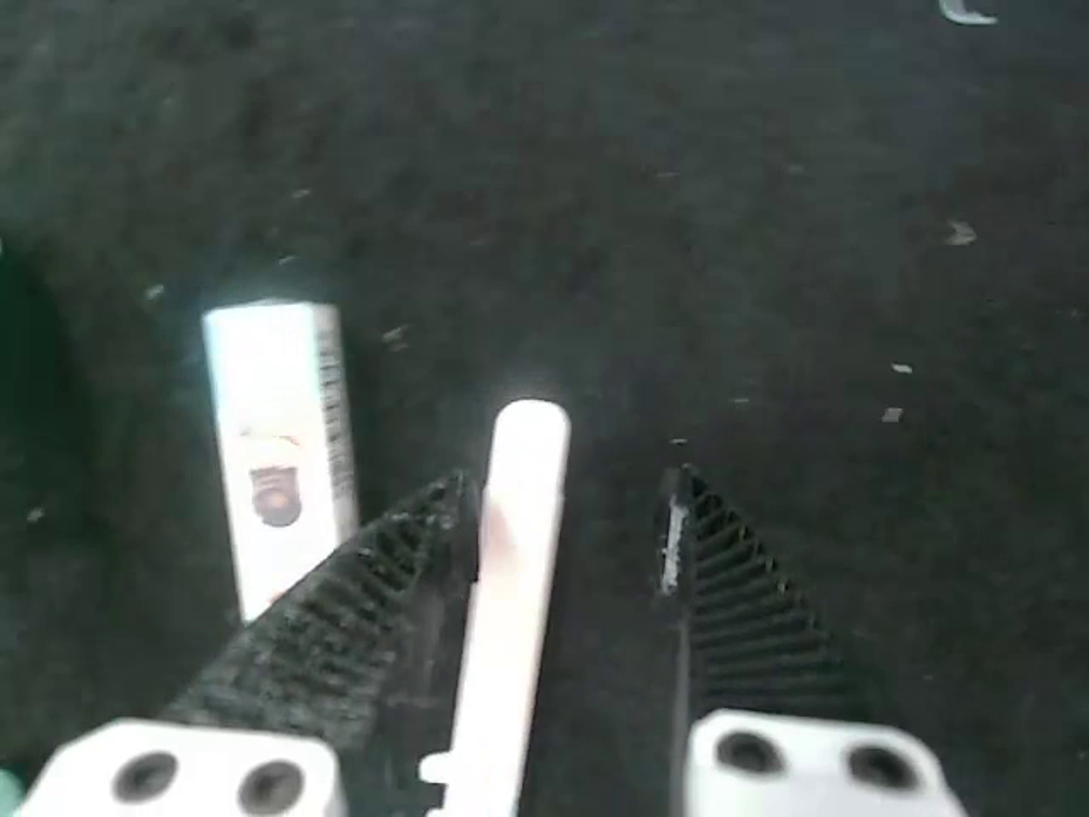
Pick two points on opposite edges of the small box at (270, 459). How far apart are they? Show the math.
Actual size: about 2.0 cm
Opposite edges: (221, 466), (351, 449)
Apparent size = sqrt((351 - 221)^2 + (466 - 449)^2) = 131 px
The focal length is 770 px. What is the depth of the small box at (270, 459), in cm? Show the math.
Depth = focal length * actual size / apparent size = 770 * 2.0 / 131 = 11.8 cm
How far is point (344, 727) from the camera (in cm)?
8.2
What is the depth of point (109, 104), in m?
0.136
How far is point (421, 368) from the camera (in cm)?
13.8
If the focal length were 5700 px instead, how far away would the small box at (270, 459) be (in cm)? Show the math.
Depth = focal length * actual size / apparent size = 5700 * 2.0 / 131 = 87.0 cm
